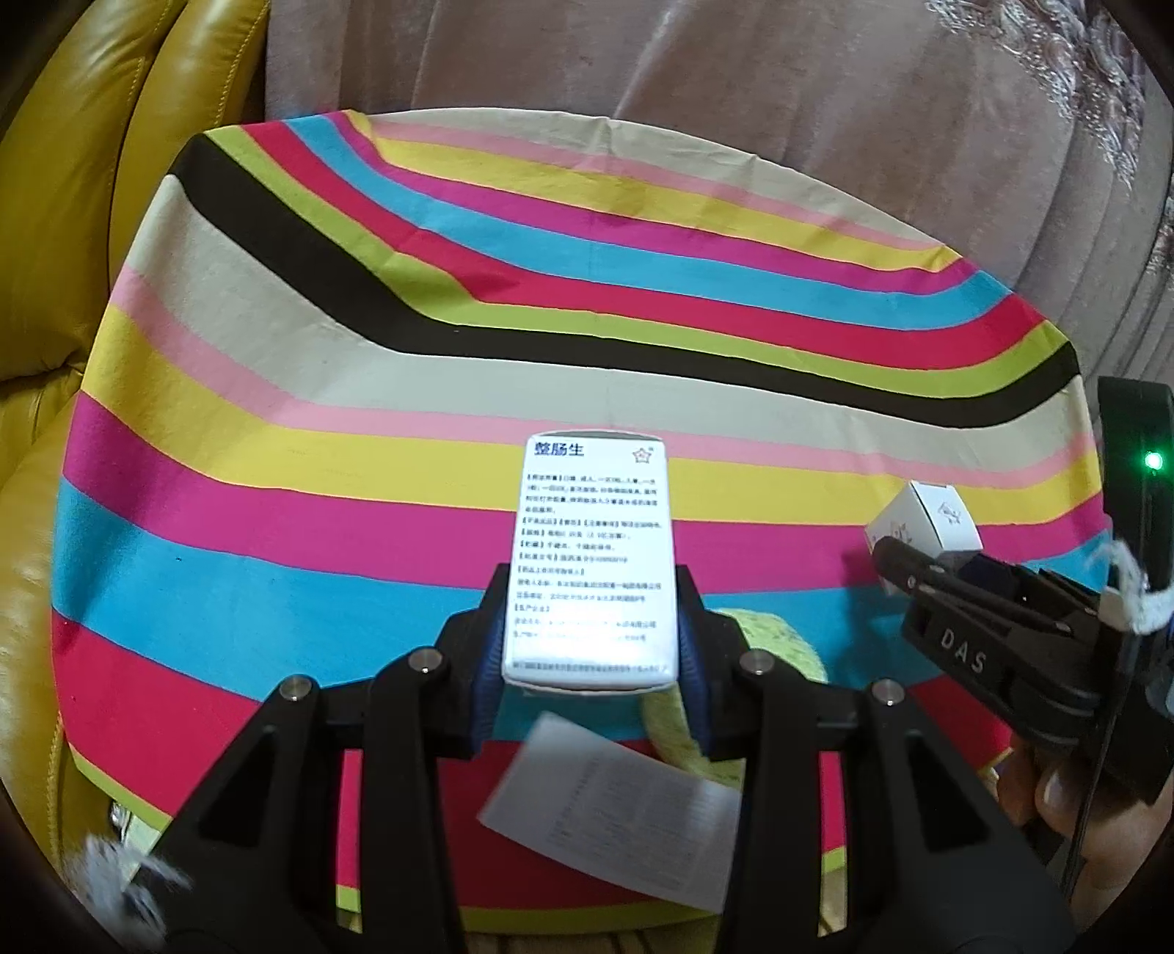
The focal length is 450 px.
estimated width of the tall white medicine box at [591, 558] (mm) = 38
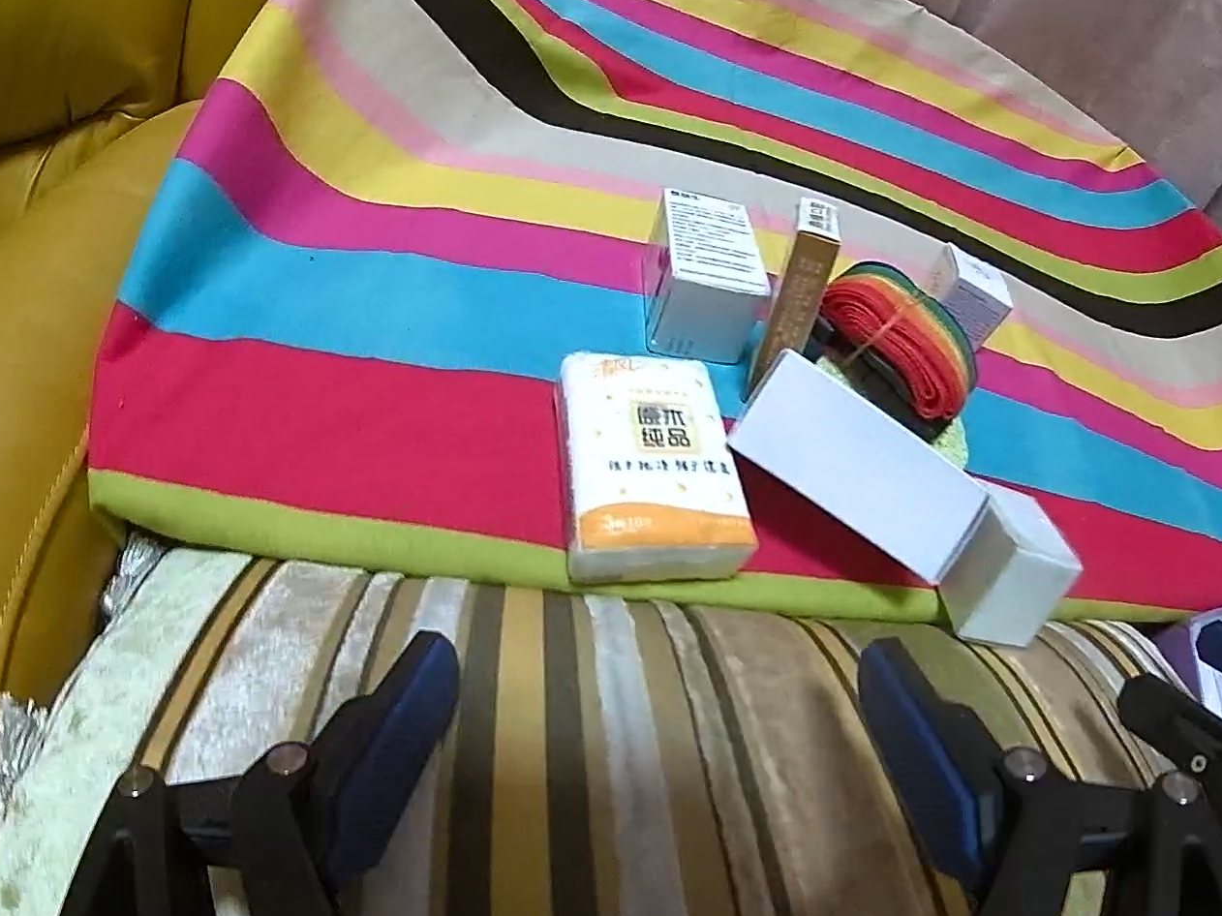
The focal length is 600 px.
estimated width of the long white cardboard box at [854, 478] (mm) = 35
